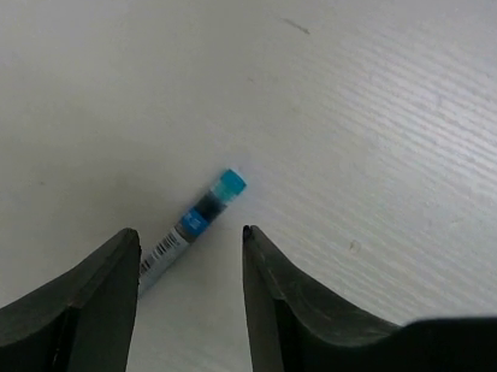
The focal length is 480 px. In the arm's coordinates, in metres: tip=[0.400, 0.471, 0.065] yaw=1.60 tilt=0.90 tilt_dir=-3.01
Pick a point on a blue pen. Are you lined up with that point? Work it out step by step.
Blue pen: pixel (230, 184)
Going straight down, the gripper lands at: (201, 229)
Gap right in the picture ≈ 0.010 m
Gap up in the picture ≈ 0.016 m
Picture right, in the arm's axes = (cos(yaw), sin(yaw)) = (cos(1.60), sin(1.60)) = (-0.029, 1.000)
Picture up, in the arm's axes = (-sin(yaw), cos(yaw)) = (-1.000, -0.029)
Move = gap right × picture right + gap up × picture up = 0.010 × (-0.029, 1.000) + 0.016 × (-1.000, -0.029) = (-0.016, 0.010) m
New position = tip + move = (0.400, 0.471) + (-0.016, 0.010) = (0.384, 0.481) m
Distance to move = √((-0.016)² + 0.010²) = 0.019 m
Lined up (within 0.02 m)? 0.019 < 0.02, so yes
